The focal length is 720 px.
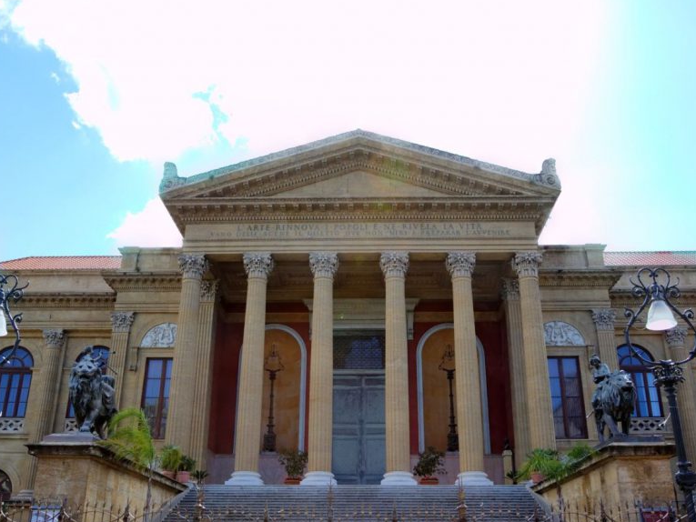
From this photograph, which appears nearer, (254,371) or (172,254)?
(254,371)

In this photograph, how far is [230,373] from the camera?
2779 cm

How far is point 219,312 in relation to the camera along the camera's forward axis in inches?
1092

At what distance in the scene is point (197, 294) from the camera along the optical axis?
2410cm

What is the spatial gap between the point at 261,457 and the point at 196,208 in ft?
30.6

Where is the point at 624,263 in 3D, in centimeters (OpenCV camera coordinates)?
(1337, 11, 3490)

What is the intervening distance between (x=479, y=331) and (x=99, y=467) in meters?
17.3

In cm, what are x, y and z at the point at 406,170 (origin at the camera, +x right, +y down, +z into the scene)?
(200, -310, 2486)

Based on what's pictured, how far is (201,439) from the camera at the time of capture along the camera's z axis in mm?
23786

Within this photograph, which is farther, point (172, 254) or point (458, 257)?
point (172, 254)

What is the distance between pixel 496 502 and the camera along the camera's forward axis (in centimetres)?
1887

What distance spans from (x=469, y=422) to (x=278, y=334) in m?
9.61

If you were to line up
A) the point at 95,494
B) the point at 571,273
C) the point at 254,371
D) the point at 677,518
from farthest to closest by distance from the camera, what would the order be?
the point at 571,273, the point at 254,371, the point at 95,494, the point at 677,518

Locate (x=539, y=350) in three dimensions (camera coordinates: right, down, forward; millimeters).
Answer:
(6046, 2835, 22803)

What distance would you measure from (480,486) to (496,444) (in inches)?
240

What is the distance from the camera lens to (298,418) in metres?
27.2

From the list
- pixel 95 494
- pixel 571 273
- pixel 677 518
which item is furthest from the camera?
pixel 571 273

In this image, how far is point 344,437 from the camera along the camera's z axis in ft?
88.4

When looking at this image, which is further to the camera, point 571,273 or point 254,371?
point 571,273

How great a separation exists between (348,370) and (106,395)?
14.0 m

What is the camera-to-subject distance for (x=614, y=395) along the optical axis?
46.8 ft

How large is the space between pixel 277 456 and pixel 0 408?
11834mm

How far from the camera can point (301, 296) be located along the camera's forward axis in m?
28.7
